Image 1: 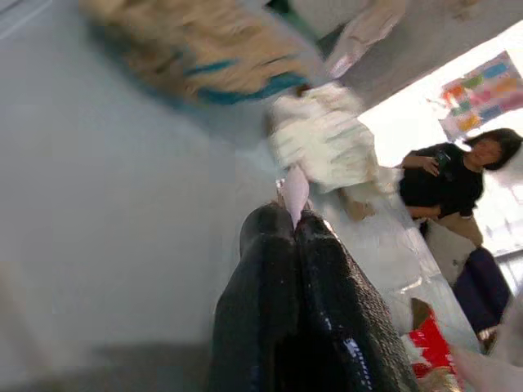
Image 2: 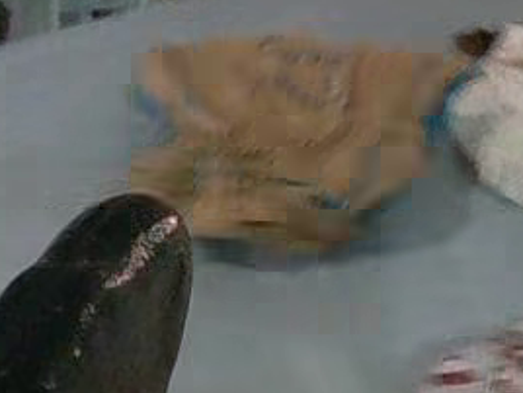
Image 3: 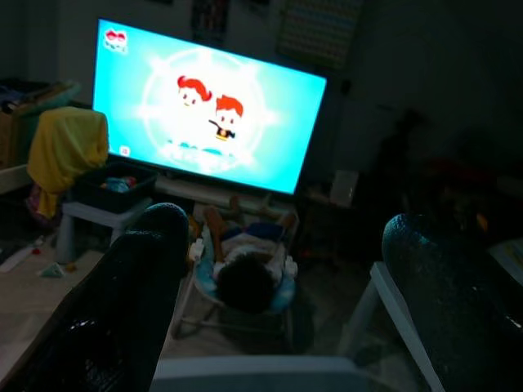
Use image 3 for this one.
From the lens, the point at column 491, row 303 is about 6.5 centimeters away.
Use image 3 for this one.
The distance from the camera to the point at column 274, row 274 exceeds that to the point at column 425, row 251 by 110.0 centimeters.
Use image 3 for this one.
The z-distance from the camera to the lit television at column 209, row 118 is 167.6 centimeters.
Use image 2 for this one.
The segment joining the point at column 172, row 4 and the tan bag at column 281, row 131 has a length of 19.7 centimeters.
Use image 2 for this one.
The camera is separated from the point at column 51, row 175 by 29.5 centimeters.
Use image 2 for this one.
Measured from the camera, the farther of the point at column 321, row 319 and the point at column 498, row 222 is the point at column 498, row 222.
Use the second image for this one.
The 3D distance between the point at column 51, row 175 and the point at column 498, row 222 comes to 17.8 centimeters.
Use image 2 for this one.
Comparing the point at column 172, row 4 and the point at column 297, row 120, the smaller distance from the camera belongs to the point at column 297, row 120.
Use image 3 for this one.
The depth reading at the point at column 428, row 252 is 8.2 centimeters.
